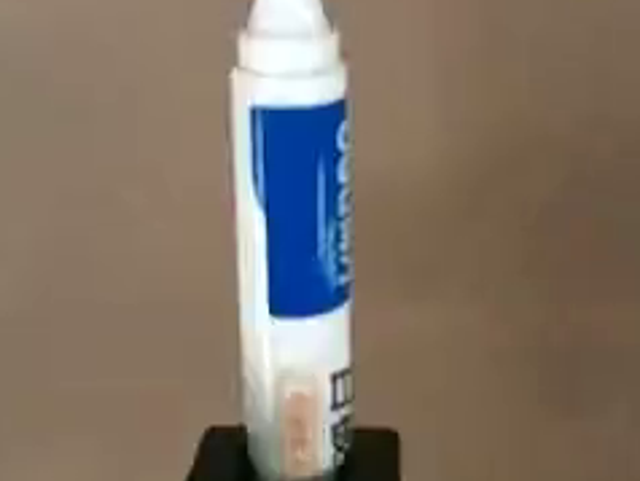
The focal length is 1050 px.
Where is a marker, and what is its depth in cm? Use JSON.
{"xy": [291, 79], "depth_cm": 12.7}
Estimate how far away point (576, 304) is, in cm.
25.2
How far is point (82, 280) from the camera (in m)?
0.257
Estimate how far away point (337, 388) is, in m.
0.139
